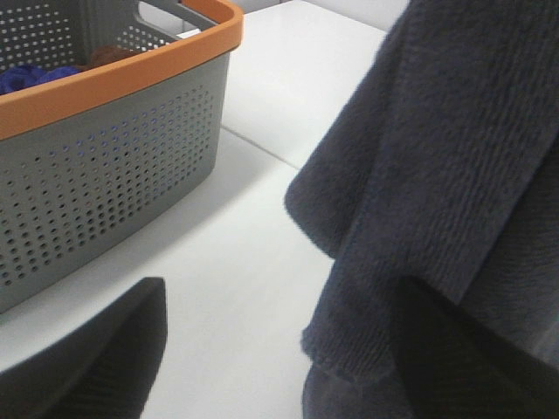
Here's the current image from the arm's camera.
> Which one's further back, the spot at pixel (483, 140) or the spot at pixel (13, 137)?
the spot at pixel (13, 137)
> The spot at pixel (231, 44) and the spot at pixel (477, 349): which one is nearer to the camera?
the spot at pixel (477, 349)
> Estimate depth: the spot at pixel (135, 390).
3.8 inches
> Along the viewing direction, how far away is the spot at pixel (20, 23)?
19.3 inches
